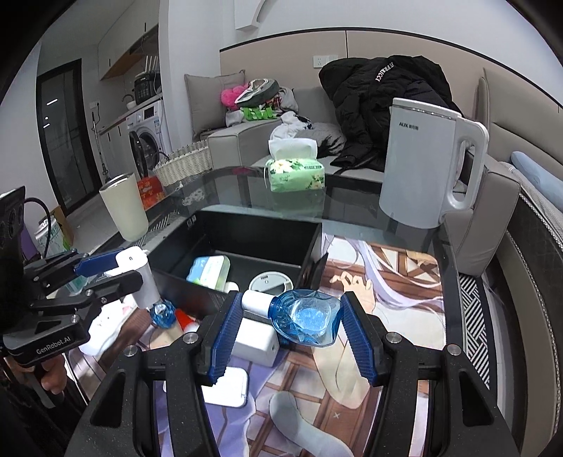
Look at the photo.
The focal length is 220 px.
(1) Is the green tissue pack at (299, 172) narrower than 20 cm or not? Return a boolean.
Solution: True
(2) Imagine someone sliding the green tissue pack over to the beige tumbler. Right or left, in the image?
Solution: left
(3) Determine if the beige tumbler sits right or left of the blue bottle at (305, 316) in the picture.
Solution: left
